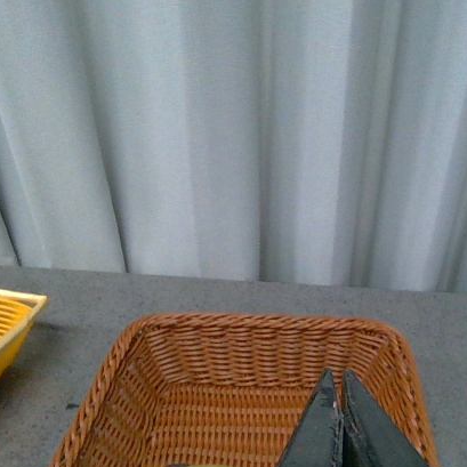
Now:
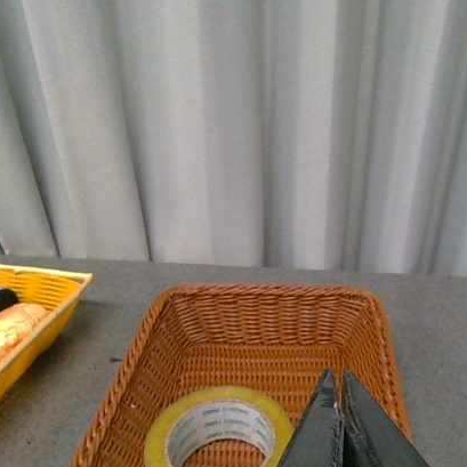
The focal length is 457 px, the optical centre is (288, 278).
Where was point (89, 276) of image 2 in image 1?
[43, 299]
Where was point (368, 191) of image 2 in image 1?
[384, 194]
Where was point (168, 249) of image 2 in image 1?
[147, 259]
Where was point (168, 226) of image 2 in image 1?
[147, 233]
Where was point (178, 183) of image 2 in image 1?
[158, 182]
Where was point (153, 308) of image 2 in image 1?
[118, 346]
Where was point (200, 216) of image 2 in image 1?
[184, 222]
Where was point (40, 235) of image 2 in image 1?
out of view
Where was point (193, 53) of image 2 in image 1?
[173, 21]
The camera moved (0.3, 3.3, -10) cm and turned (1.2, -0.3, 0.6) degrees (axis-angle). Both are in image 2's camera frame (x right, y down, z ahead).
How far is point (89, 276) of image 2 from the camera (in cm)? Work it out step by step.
Match in image 1: (43, 299)
Lens distortion: small
Corrected for the turn = (43, 299) rotated by (-1.2, 0.3, -0.6) degrees = (46, 311)
Parallax in x = 46 − 89 = -43 px
Pixels from centre = 46 − 288 = -242 px
Depth = (focal length × move right − pixels from centre × move ahead) ÷ parallax = (457 × 0.3 − (-242) × (-10)) ÷ (-43) = (137.1 − 2420) ÷ (-43) = -2282.9 ÷ (-43) = 53.1 cm
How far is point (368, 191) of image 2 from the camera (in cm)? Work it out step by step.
Match in image 1: (384, 194)
Lens distortion: small
Corrected for the turn = (384, 194) rotated by (-1.2, 0.3, -0.6) degrees = (385, 203)
Parallax in x = 385 − 368 = 17 px
Pixels from centre = 385 − 288 = 97 px
Depth = (focal length × move right − pixels from centre × move ahead) ÷ parallax = (457 × 0.3 − 97 × (-10)) ÷ 17 = (137.1 − (-970)) ÷ 17 = 1107.1 ÷ 17 = 65.1 cm
